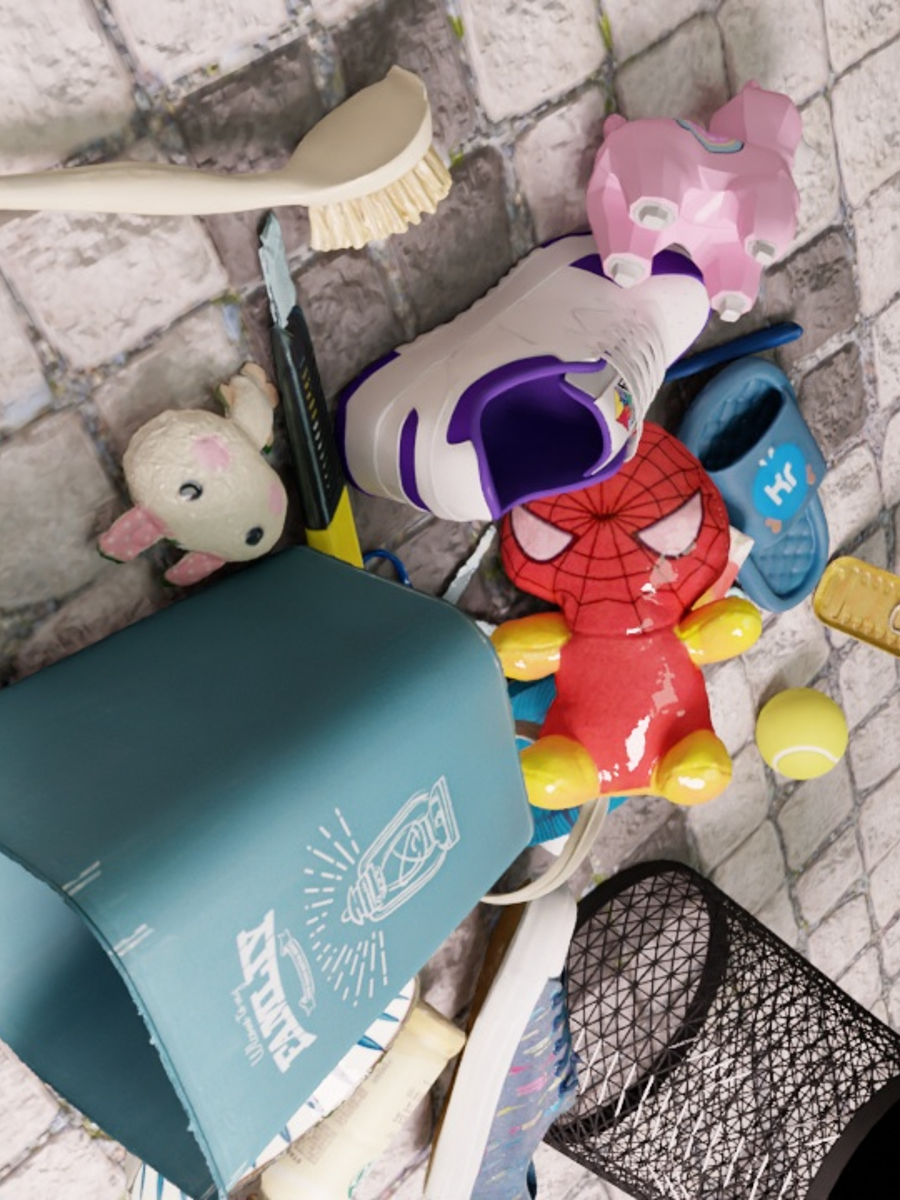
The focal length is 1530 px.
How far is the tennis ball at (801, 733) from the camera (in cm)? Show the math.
Opposite edges: (754, 733), (848, 733)
True span across the view ≈ 6.7 cm
Span in pixels = 848 - 754 = 94 px
Distance = focal length · true span / span in pixels = 1530 · 6.7 / 94 = 109.1 cm
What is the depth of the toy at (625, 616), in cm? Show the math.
Opposite edges: (647, 422), (644, 795)
True span across the view ≈ 20.5 cm
Span in pixels = √((647 - 644)² + (795 - 422)²) = 373 px
Distance = focal length · true span / span in pixels = 1530 · 20.5 / 373 = 84.1 cm
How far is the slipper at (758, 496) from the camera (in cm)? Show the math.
Opposite edges: (720, 370), (812, 593)
True span across the view ≈ 15.4 cm
Span in pixels = √((812 - 720)² + (593 - 370)²) = 241 px
Distance = focal length · true span / span in pixels = 1530 · 15.4 / 241 = 97.8 cm
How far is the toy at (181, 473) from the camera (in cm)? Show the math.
Opposite edges: (245, 362), (245, 562)
True span across the view ≈ 8.9 cm
Span in pixels = 562 - 362 = 200 px
Distance = focal length · true span / span in pixels = 1530 · 8.9 / 200 = 68.1 cm
